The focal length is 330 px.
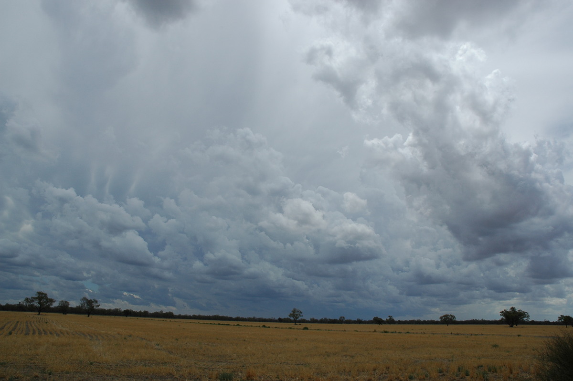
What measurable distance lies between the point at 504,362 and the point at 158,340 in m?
38.4

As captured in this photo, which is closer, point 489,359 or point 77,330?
point 489,359

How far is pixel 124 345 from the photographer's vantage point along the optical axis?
35.6 m

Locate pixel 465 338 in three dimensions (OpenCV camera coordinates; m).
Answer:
(34.01, 28.12, 61.81)

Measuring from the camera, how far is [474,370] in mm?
23234

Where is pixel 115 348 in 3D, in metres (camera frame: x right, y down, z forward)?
(-17.17, 15.83, 32.69)

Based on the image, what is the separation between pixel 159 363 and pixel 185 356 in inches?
184

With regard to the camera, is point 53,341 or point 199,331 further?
point 199,331

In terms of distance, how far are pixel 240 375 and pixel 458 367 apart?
16134 mm

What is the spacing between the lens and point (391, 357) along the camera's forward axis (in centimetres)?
3067

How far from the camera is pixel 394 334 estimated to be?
77.9m

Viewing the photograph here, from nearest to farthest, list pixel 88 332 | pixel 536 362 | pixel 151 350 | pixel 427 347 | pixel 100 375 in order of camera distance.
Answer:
pixel 100 375 < pixel 536 362 < pixel 151 350 < pixel 427 347 < pixel 88 332

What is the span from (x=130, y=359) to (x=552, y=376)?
2741cm

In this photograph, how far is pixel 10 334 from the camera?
45438mm

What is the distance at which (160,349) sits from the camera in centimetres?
3347

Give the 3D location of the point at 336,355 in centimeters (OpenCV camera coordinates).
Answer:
(499, 1633, 3225)

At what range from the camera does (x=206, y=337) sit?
50375 millimetres

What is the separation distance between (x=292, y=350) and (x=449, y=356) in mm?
15709

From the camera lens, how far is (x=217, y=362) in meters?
26.1

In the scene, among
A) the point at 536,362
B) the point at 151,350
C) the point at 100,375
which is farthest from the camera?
the point at 151,350

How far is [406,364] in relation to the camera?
86.8ft

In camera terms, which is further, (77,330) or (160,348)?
(77,330)

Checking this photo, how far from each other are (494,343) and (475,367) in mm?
27658
